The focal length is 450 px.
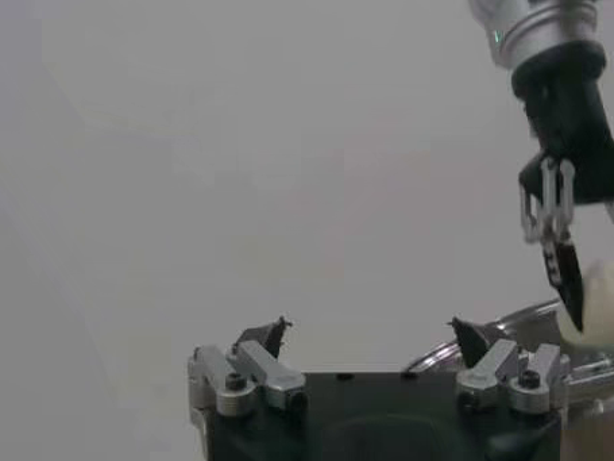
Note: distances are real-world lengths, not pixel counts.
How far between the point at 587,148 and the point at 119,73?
65.3cm

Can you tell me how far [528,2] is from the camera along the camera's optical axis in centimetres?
28.2

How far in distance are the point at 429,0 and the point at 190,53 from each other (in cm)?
41.4

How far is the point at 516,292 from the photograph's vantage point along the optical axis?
0.665 metres

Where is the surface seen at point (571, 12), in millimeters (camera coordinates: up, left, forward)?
(142, -173, 272)

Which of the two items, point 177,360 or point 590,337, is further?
point 177,360

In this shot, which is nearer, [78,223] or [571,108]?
[571,108]

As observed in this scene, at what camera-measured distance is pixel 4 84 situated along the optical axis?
0.679m

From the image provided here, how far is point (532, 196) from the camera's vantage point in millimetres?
279

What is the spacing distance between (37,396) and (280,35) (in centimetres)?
62.9

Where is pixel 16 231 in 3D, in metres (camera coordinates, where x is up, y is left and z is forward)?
(-0.002, 0.403, 0.654)

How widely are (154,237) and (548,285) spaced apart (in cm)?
60.4

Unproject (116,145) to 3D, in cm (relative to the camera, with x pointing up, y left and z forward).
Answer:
(12.5, 27.8, 67.7)

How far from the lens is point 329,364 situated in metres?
0.642

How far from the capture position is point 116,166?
0.673 metres

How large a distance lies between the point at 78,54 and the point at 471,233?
2.159ft

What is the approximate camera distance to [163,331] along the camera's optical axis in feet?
2.109

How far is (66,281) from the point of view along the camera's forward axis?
649 millimetres

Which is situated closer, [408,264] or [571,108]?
[571,108]

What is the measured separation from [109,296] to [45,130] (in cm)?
26.0

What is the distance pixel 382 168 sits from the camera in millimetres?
693
